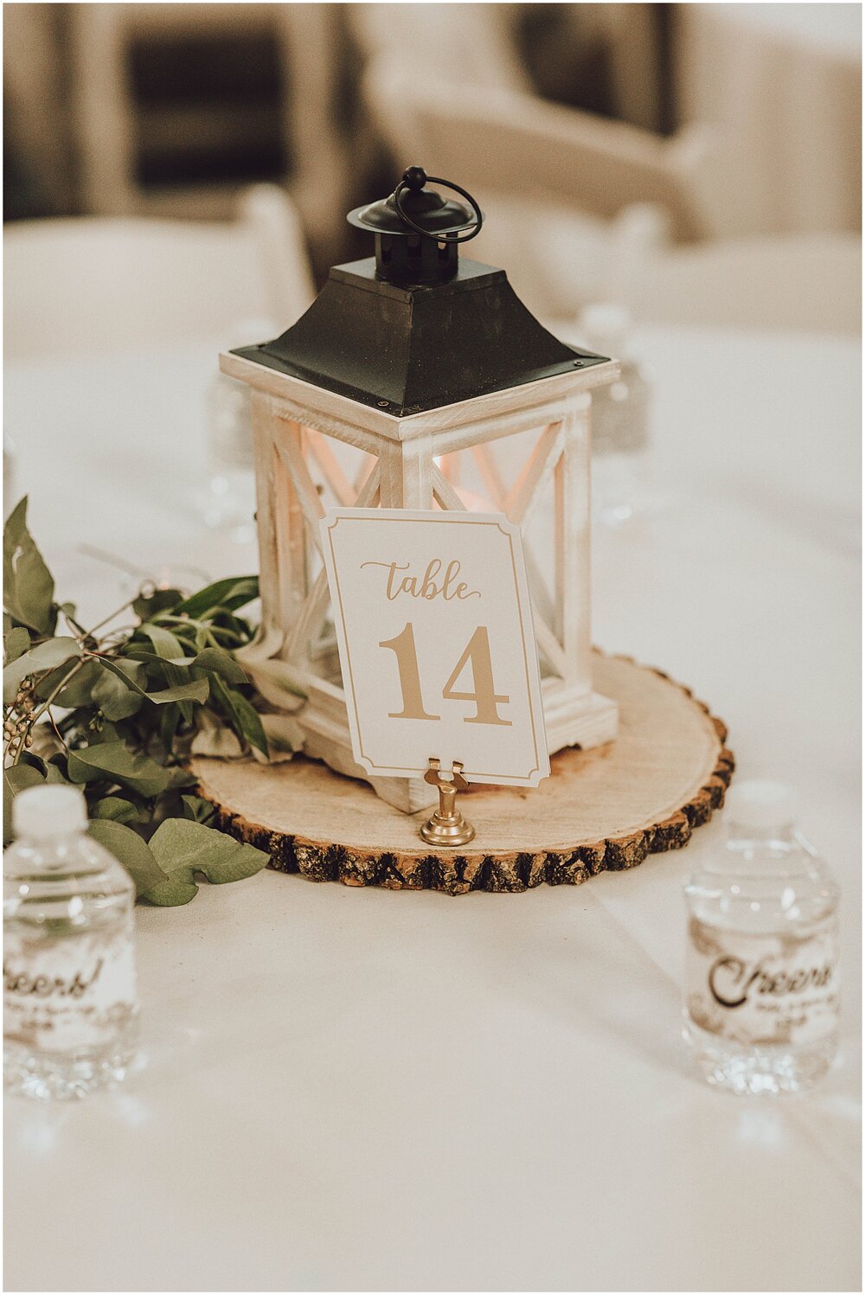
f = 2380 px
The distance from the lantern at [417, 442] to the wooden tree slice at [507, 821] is 7.1 inches.
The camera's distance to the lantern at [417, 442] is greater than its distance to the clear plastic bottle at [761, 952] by 5.4 inches.
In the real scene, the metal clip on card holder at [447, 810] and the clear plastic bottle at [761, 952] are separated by 7.9 inches, point to point.
